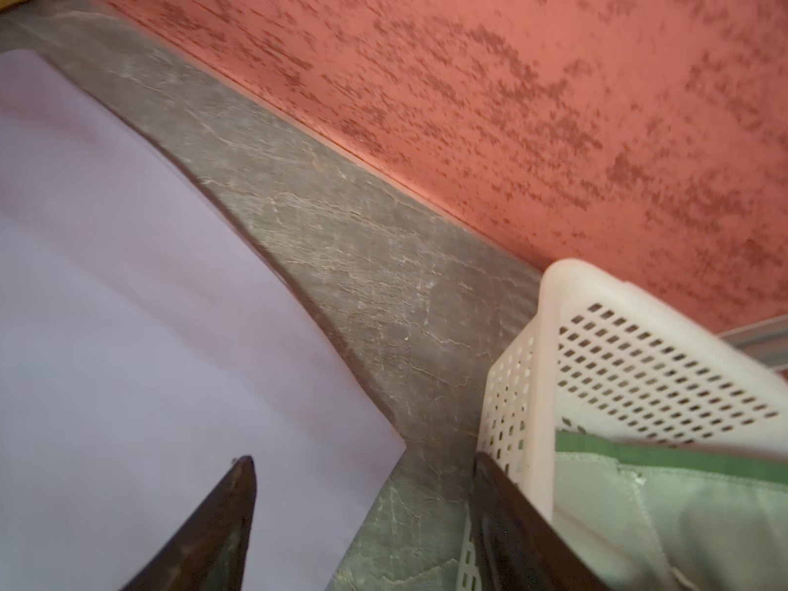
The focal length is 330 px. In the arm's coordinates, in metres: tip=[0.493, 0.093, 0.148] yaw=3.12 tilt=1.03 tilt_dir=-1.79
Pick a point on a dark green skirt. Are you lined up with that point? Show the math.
Dark green skirt: pixel (710, 511)
Spot straight below the gripper: (288, 489)
Error right in the picture ≈ 0.305 m
Error up in the picture ≈ -0.014 m
Picture right, in the arm's axes = (cos(yaw), sin(yaw)) = (cos(3.12), sin(3.12)) = (-1.000, 0.022)
Picture up, in the arm's axes = (-sin(yaw), cos(yaw)) = (-0.022, -1.000)
Move = error right * picture right + error up * picture up = 0.305 * (-1.000, 0.022) + (-0.014) * (-0.022, -1.000) = (-0.305, 0.021) m
New position = tip + move = (0.493, 0.093) + (-0.305, 0.021) = (0.188, 0.114) m
Length of the move = sqrt((-0.305)^2 + 0.021^2) = 0.306 m
Lined up (within 0.02 m)? 0.306 >= 0.02, so no
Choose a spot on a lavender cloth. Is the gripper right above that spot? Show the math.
Lavender cloth: pixel (70, 307)
Spot straight below the gripper: (288, 489)
Error right in the picture ≈ -0.144 m
Error up in the picture ≈ 0.091 m
Picture right, in the arm's axes = (cos(yaw), sin(yaw)) = (cos(3.12), sin(3.12)) = (-1.000, 0.022)
Picture up, in the arm's axes = (-sin(yaw), cos(yaw)) = (-0.022, -1.000)
Move = error right * picture right + error up * picture up = -0.144 * (-1.000, 0.022) + 0.091 * (-0.022, -1.000) = (0.142, -0.094) m
New position = tip + move = (0.493, 0.093) + (0.142, -0.094) = (0.635, -0.001) m
Length of the move = sqrt(0.142^2 + (-0.094)^2) = 0.170 m
Lined up (within 0.02 m)? 0.170 >= 0.02, so no
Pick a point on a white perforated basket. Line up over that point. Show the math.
White perforated basket: pixel (633, 358)
Spot straight below the gripper: (288, 489)
Error right in the picture ≈ 0.233 m
Error up in the picture ≈ 0.076 m
Picture right, in the arm's axes = (cos(yaw), sin(yaw)) = (cos(3.12), sin(3.12)) = (-1.000, 0.022)
Picture up, in the arm's axes = (-sin(yaw), cos(yaw)) = (-0.022, -1.000)
Move = error right * picture right + error up * picture up = 0.233 * (-1.000, 0.022) + 0.076 * (-0.022, -1.000) = (-0.235, -0.071) m
New position = tip + move = (0.493, 0.093) + (-0.235, -0.071) = (0.258, 0.022) m
Length of the move = sqrt((-0.235)^2 + (-0.071)^2) = 0.245 m
Already lined up (within 0.02 m)? 0.245 >= 0.02, so no
